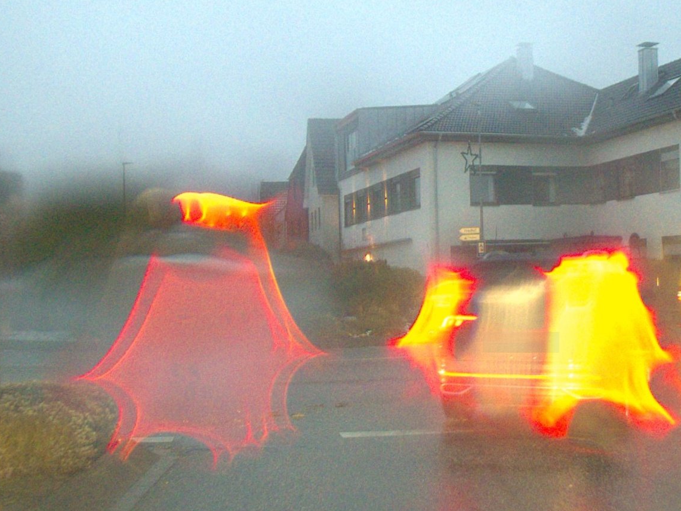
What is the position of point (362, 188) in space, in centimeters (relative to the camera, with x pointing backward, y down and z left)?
(-5207, -343, -120)

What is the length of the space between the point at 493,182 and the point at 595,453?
35637 millimetres

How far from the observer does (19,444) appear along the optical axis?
6625mm

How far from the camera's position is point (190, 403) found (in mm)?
10772

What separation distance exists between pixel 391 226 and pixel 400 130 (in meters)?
6.94

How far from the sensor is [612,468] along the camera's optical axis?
7.51 m

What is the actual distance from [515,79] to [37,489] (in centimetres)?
4575

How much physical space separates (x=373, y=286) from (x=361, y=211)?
33.7 metres

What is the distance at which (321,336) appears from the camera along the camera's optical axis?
17769 mm

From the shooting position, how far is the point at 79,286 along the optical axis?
19191 mm

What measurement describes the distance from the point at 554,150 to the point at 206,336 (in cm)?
2919

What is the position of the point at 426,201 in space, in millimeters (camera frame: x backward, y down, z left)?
(-42469, -2268, -3810)

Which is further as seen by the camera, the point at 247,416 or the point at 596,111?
the point at 596,111

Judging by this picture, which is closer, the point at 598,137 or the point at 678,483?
the point at 678,483

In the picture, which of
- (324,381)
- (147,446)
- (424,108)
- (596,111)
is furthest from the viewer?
(424,108)

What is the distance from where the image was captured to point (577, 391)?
27.0 ft

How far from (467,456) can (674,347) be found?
10575 millimetres

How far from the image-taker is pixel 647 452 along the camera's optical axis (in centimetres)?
796

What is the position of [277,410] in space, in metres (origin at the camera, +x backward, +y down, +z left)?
(-10.22, 1.56, 0.67)

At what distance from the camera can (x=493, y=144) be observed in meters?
42.8

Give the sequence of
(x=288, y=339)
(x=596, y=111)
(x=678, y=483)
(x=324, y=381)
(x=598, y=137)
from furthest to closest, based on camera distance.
1. (x=596, y=111)
2. (x=598, y=137)
3. (x=288, y=339)
4. (x=324, y=381)
5. (x=678, y=483)

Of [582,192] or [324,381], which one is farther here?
[582,192]

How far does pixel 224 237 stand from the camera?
23199 mm
